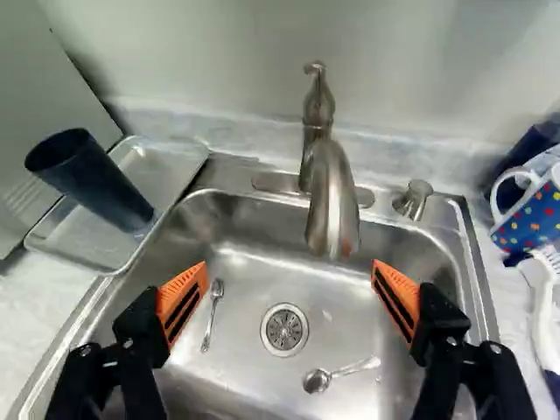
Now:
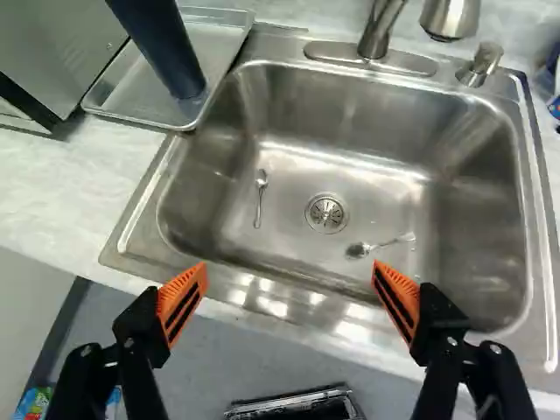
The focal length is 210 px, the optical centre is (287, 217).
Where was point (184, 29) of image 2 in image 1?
[122, 182]
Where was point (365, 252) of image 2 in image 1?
[324, 385]
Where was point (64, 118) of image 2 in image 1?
[2, 257]
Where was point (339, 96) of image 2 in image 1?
[287, 219]
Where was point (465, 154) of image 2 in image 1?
[417, 275]
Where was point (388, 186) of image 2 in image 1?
[349, 298]
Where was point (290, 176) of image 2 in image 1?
[246, 286]
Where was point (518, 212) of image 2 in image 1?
hidden
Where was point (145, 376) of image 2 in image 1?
on the gripper
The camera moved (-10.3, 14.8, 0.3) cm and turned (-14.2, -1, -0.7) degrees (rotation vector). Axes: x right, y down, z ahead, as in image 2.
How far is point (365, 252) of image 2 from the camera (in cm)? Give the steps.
Match in image 1: (324, 385)
Lens distortion: small
Without the rotation = (324, 385) rotated by (14.2, 1, 0.7) degrees = (321, 313)
Shift in y = 313 - 252 = 61 px
Pixels from centre = 313 - 217 = 96 px
Depth = (focal length * move down - pixels from centre * move ahead) / shift = (210 * 14.8 - 96 * 0.3) / 61 = (3108 - 28.8) / 61 = 3079.2 / 61 = 50.5 cm
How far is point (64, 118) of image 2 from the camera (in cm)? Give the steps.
Match in image 1: (2, 257)
Lens distortion: too large to triangulate
Estimated depth: about 34.6 cm
